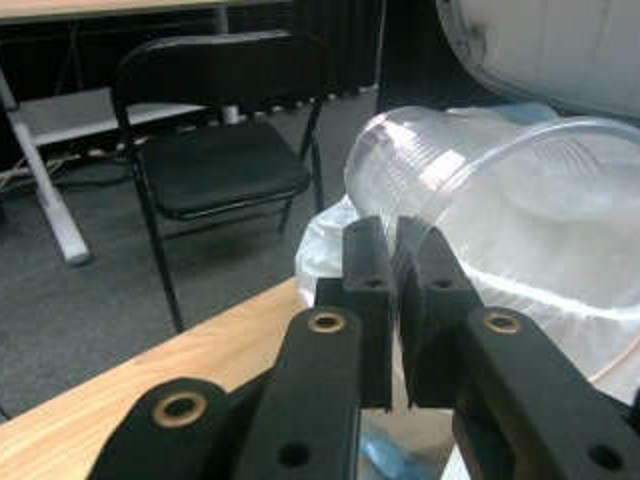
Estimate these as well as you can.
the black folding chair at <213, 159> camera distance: 111.3 cm
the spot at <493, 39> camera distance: 29.0 cm
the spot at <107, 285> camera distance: 138.0 cm
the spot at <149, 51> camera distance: 72.2 cm
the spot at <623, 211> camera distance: 15.8 cm
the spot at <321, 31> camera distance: 222.2 cm
